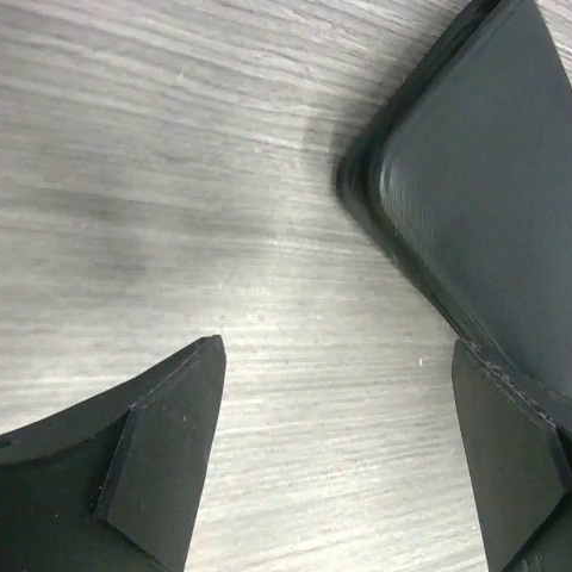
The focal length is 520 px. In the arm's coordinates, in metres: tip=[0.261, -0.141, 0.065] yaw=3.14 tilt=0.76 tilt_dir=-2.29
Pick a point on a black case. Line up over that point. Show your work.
Black case: pixel (473, 187)
Going straight down, the gripper lands at: (260, 296)
Error right in the image ≈ 0.085 m
Error up in the image ≈ 0.037 m
Image right, in the arm's axes = (cos(yaw), sin(yaw)) = (cos(3.14), sin(3.14)) = (-1.000, 0.002)
Image up, in the arm's axes = (-sin(yaw), cos(yaw)) = (-0.002, -1.000)
Move = error right × image right + error up × image up = 0.085 × (-1.000, 0.002) + 0.037 × (-0.002, -1.000) = (-0.085, -0.037) m
Target = tip + move = (0.261, -0.141) + (-0.085, -0.037) = (0.176, -0.178) m
Length of the move = √((-0.085)² + (-0.037)²) = 0.093 m
Lined up before moving (within 0.02 m)? 0.093 ≥ 0.02, so no
